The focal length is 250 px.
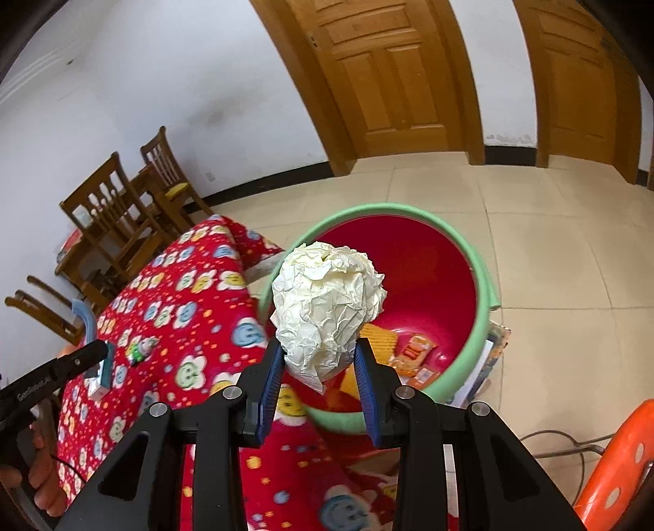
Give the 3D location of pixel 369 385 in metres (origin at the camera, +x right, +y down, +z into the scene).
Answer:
(0.017, 0.037, 0.082)

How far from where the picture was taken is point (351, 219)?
304mm

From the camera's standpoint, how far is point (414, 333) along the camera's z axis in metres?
0.412

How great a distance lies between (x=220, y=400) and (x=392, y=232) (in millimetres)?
275

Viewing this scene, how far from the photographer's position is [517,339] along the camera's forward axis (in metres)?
0.560

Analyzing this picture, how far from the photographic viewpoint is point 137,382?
0.220 meters

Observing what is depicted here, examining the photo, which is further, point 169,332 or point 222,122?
point 222,122

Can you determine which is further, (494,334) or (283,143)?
(283,143)

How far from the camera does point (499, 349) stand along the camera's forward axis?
34.8cm

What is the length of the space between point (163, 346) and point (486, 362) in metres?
0.471

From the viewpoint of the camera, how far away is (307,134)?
4.692ft

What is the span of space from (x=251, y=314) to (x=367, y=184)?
4.449 ft

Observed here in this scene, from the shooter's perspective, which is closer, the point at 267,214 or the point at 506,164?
the point at 506,164

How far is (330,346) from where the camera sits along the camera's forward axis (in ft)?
0.326

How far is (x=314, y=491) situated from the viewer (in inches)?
4.14

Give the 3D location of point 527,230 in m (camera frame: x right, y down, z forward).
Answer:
(0.848, -0.204, 0.767)

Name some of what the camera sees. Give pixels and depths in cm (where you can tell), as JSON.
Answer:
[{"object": "crumpled white paper ball", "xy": [327, 302], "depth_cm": 10.1}, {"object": "orange stool", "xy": [621, 462]}]

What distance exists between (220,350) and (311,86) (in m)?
1.522
